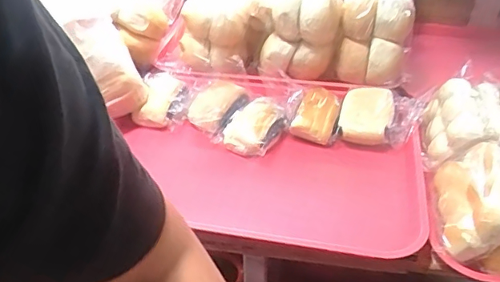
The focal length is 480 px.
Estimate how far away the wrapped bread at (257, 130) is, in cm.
64.0
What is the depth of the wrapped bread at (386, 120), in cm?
66.3
